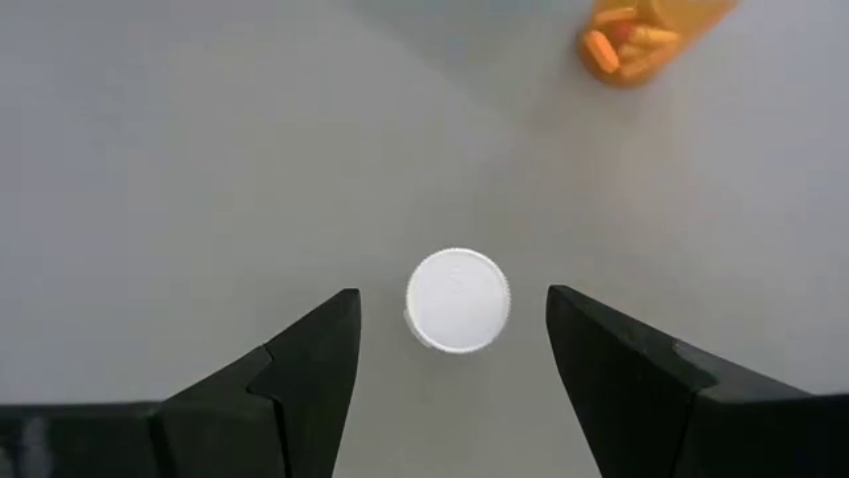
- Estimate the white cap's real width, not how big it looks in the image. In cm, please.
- About 2.4 centimetres
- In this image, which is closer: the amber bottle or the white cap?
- The white cap
